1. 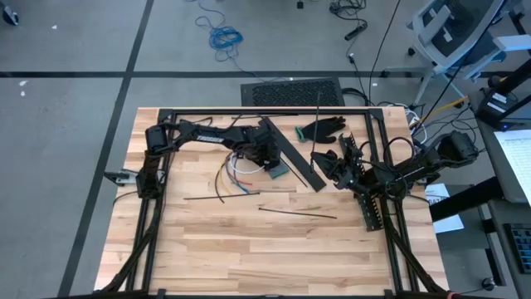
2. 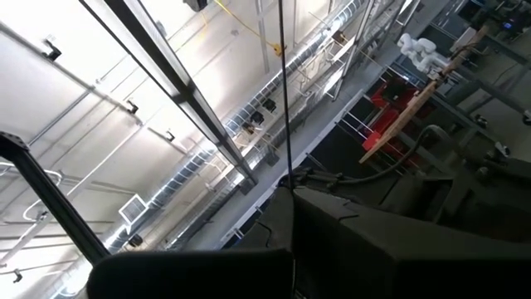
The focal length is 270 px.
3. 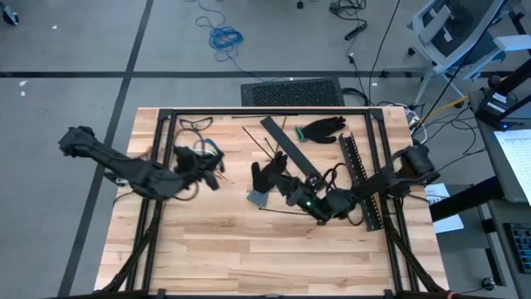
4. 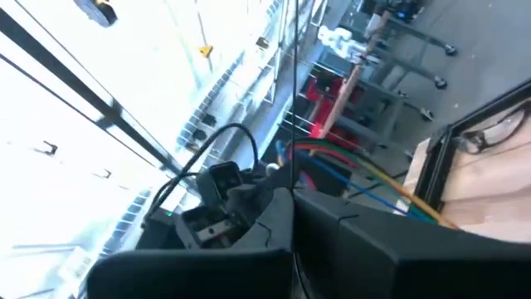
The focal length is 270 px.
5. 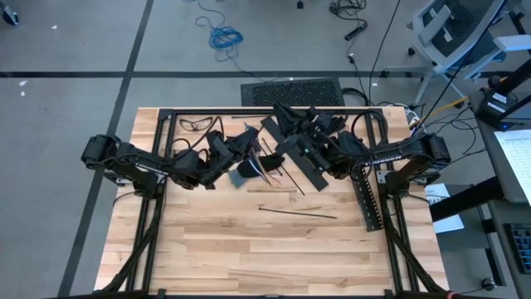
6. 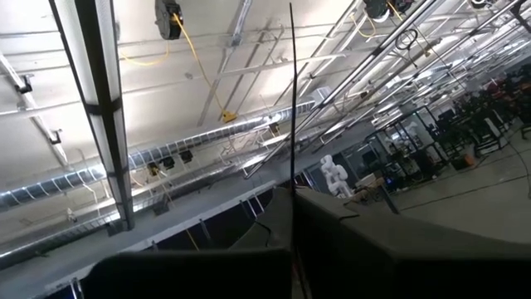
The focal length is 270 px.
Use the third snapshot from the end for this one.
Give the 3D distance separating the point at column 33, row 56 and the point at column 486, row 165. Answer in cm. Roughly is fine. They're about 163 cm apart.
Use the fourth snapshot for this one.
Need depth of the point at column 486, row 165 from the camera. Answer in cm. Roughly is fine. Its depth is about 46 cm.
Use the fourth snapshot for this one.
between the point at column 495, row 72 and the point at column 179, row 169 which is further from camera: The point at column 179, row 169 is deeper.
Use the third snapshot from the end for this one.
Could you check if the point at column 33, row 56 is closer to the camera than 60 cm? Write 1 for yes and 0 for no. 0
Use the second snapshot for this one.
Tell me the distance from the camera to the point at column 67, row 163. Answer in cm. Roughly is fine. Its depth is about 272 cm.
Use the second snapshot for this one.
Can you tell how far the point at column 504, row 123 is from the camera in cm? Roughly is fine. It's about 306 cm away.
